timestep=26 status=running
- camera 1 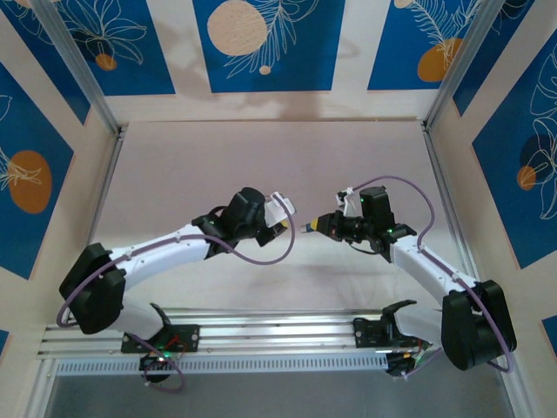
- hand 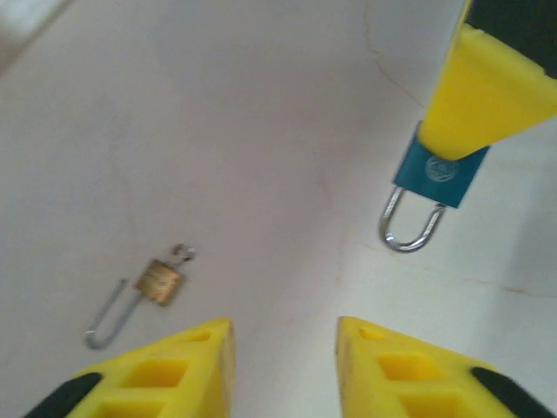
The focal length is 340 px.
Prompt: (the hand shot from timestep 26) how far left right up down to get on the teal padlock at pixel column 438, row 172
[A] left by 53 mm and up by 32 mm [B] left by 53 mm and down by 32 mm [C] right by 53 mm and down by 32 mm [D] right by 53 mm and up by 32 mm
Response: D

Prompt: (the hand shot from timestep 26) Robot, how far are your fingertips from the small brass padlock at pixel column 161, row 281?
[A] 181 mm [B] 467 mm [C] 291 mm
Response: A

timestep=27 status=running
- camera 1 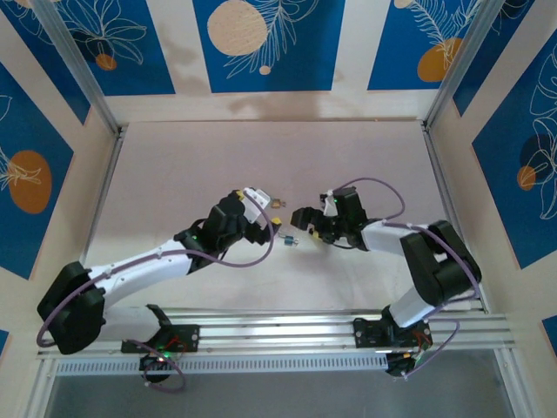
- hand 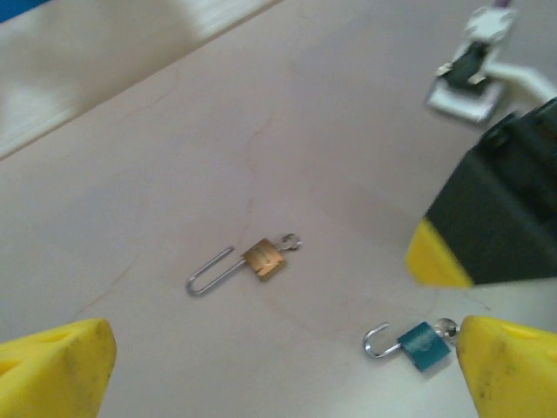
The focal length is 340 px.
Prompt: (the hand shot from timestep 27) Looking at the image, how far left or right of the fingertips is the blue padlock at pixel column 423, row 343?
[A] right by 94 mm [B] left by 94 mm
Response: A

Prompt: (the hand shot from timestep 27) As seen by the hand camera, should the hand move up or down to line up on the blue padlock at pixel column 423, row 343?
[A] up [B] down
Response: B

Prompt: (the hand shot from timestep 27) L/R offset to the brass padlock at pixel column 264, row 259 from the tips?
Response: left by 15 mm

